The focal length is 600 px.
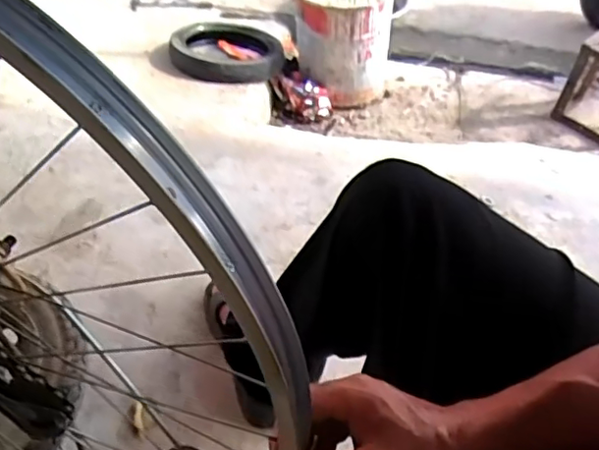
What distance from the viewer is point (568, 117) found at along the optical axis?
194.7 centimetres

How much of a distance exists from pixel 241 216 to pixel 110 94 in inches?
39.65

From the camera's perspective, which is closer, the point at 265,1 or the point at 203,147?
the point at 203,147

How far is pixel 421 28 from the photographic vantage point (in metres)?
2.289

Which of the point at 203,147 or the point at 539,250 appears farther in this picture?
the point at 203,147

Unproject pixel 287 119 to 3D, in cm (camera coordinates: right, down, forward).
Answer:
(-3.8, -32.4, 183.8)

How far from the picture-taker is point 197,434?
0.887m

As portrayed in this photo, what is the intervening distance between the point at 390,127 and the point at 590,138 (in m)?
0.652

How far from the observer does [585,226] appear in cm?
121.9

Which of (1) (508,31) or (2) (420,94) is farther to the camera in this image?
(1) (508,31)

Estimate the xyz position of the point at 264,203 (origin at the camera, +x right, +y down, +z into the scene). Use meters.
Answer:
(-0.073, -0.045, 1.262)

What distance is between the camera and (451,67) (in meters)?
2.155

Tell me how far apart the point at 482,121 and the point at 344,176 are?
0.819 m

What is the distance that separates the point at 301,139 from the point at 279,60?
459 millimetres

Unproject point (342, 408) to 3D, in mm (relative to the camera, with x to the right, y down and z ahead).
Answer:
(29, 124, 405)

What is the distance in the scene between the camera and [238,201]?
4.205 feet

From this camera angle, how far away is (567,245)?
46.46 inches

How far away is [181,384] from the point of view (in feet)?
3.060

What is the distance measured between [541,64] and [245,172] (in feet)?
4.800

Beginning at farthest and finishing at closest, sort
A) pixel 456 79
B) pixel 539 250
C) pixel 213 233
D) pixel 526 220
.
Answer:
pixel 456 79 > pixel 526 220 > pixel 539 250 > pixel 213 233

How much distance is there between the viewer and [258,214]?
1240mm

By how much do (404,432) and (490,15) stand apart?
2.187 meters

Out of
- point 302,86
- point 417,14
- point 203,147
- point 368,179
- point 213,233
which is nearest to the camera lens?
point 213,233
